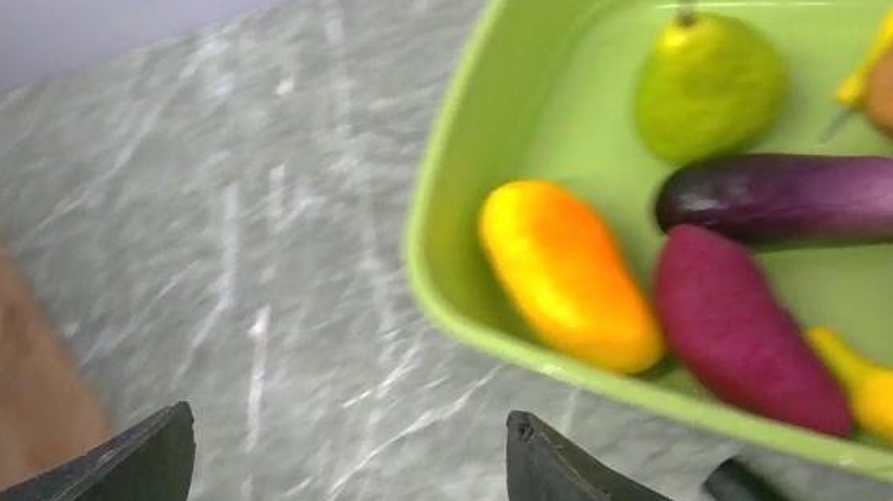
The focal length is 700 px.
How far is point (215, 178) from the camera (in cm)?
53.6
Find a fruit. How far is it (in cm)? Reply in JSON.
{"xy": [713, 74], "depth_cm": 32.0}
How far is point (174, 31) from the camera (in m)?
0.609
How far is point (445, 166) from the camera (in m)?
0.366
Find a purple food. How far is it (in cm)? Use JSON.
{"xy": [769, 198], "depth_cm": 32.1}
